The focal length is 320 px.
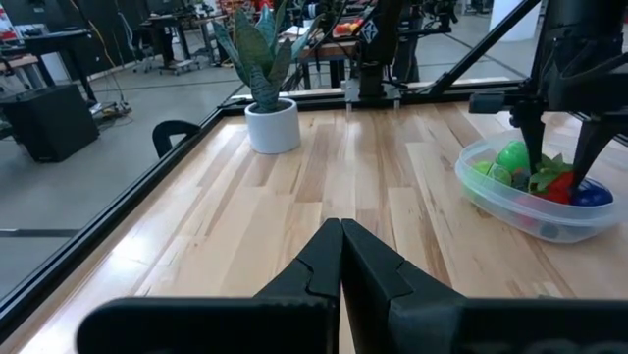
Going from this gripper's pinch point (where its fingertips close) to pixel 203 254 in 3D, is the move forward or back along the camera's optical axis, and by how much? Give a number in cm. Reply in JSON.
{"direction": "forward", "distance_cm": 24.0}

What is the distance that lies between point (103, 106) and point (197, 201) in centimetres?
435.7

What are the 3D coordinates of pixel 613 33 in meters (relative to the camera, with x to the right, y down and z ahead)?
(0.272, -0.134, 0.288)

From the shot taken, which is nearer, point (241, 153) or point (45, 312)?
point (45, 312)

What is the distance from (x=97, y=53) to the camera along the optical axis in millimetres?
4060

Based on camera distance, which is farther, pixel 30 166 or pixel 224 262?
pixel 30 166

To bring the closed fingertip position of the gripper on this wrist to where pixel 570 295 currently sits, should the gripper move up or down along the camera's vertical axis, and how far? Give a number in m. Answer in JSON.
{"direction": "down", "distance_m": 0.079}

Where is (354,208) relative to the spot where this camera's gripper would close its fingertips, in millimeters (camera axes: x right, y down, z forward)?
(37, 16, 283)

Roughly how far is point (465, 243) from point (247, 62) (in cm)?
41.3

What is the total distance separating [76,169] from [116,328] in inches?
135.37

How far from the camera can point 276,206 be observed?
40.9cm

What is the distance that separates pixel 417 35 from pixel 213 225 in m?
0.553

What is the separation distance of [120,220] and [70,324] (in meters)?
0.159

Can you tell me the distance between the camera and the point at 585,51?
0.947 ft

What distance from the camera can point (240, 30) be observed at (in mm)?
492

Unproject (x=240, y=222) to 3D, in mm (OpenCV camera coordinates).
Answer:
(-92, 52, 389)

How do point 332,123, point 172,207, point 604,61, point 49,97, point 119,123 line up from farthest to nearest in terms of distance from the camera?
point 119,123 > point 49,97 > point 332,123 > point 172,207 > point 604,61

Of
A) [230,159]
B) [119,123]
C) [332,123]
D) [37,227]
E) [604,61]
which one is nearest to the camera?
[604,61]

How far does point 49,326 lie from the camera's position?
28.8 cm

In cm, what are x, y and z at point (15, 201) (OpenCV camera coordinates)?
(-228.8, 15.7, 238.7)

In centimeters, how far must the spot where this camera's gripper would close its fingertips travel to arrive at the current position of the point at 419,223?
27.4

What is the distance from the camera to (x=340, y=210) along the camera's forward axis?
394 millimetres

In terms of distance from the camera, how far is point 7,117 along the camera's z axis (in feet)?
9.199

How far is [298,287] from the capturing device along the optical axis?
0.060m

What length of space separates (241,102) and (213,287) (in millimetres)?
577

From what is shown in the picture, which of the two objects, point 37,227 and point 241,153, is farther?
point 37,227

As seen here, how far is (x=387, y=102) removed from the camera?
0.719 metres
